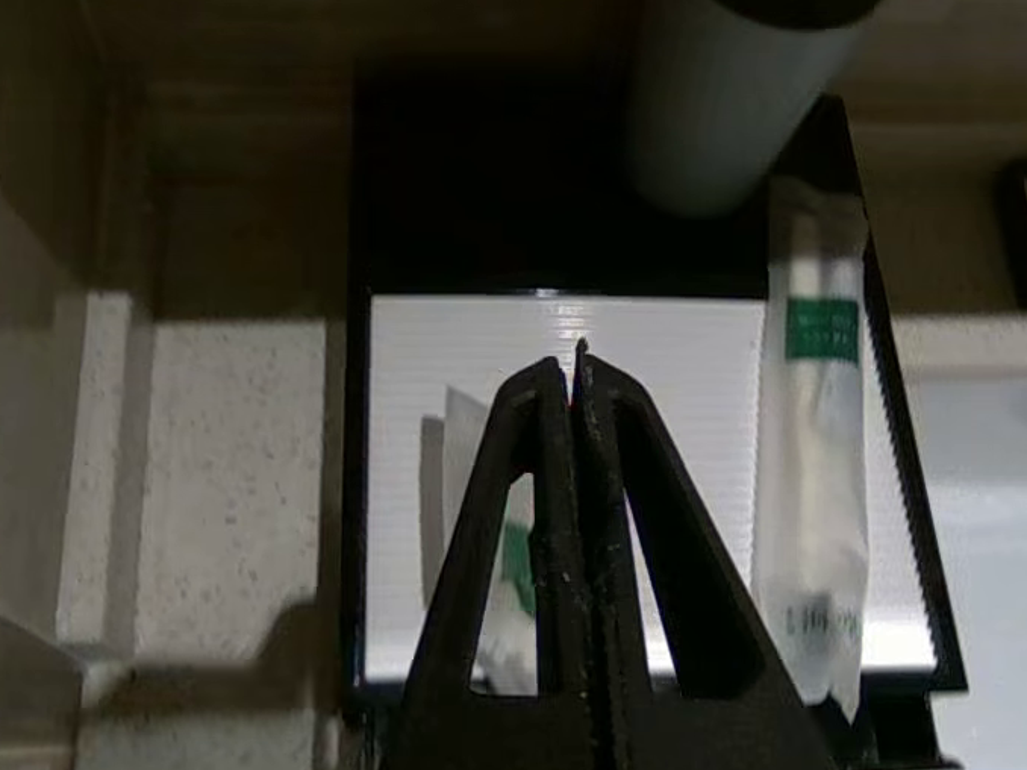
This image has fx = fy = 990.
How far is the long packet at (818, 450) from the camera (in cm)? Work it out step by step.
True size ≈ 3.9 cm
Edges: (757, 448), (863, 453)
Size in the image = √((863 − 757)² + (453 − 448)²) = 106 px
Depth = focal length × true size ÷ size in the image = 990 × 3.9 ÷ 106 = 36.4 cm
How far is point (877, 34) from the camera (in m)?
0.423
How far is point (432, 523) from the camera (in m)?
0.338
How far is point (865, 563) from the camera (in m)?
0.343
